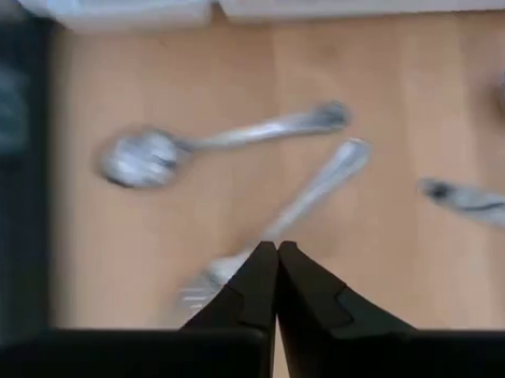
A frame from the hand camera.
Input: You're looking through the wrist camera. How would you move to aim straight at the handle at (x=325, y=119)?
[a] right by 1.8 inches, up by 0.9 inches
[b] left by 1.8 inches, up by 0.9 inches
[c] left by 1.8 inches, down by 0.9 inches
[d] right by 1.8 inches, down by 0.9 inches
Output: a
Input: Tell me if the spoon at (x=145, y=155) is further right than the fingers.
[a] Yes
[b] No
Output: b
Input: Would the gripper still be short of the spoon at (x=145, y=155) after advancing 2 inches in the direction it points?
[a] No
[b] Yes
Output: b
